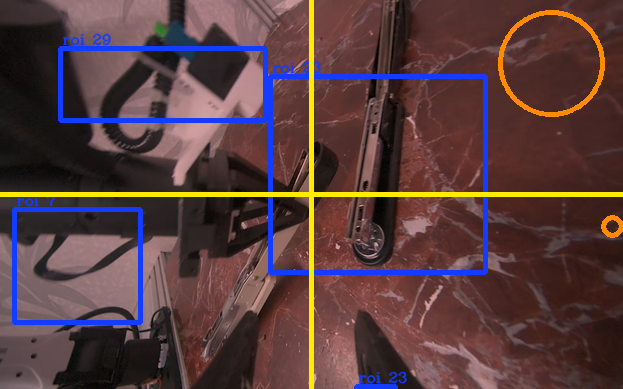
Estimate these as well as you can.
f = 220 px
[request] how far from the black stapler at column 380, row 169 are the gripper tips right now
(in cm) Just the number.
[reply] 15.8
